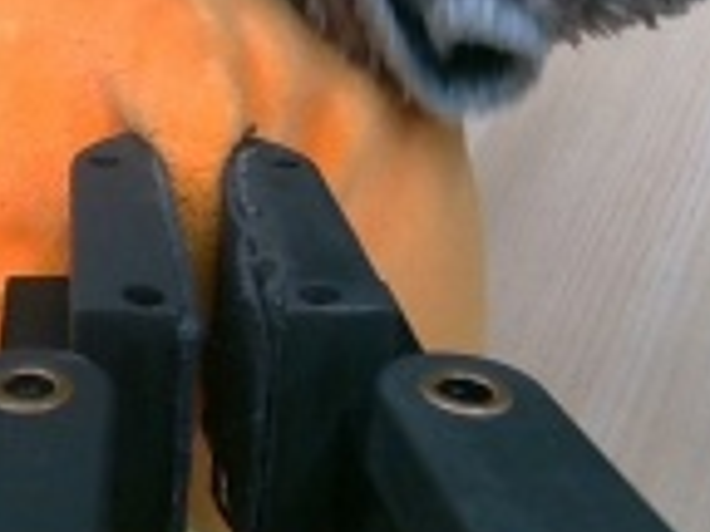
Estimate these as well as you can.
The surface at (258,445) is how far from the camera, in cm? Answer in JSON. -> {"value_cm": 8.2}
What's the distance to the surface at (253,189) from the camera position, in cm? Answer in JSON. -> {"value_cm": 9.5}
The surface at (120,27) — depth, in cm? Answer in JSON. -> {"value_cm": 10.3}
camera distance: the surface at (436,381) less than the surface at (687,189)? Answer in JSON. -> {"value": true}
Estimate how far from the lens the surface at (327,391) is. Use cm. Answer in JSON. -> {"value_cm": 8.1}
